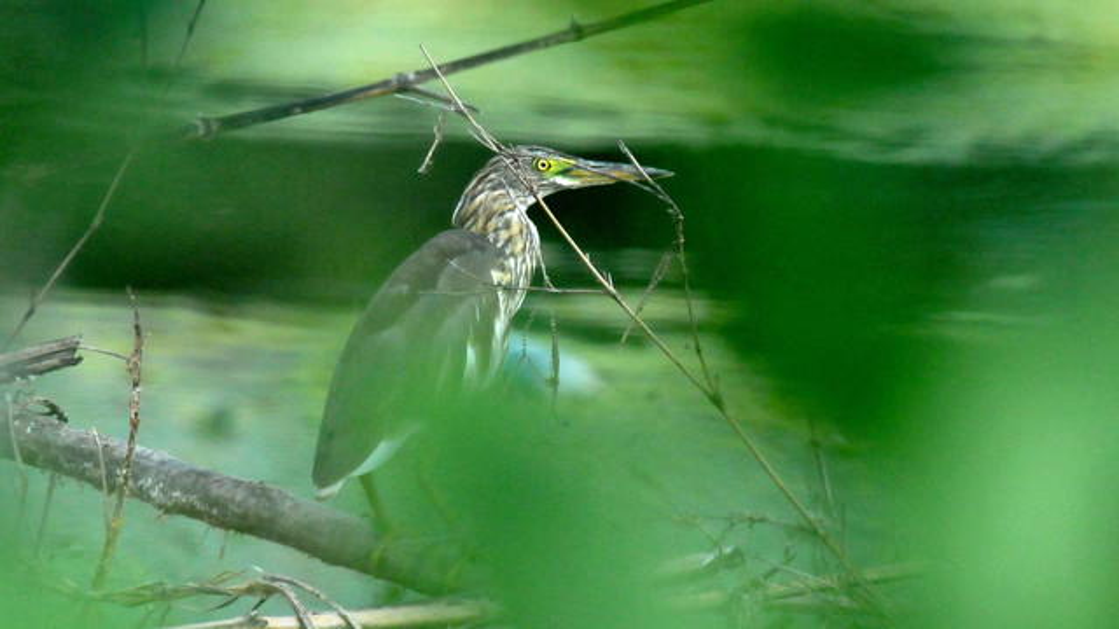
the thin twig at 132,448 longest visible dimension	0.2 metres
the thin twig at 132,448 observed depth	1.2 metres
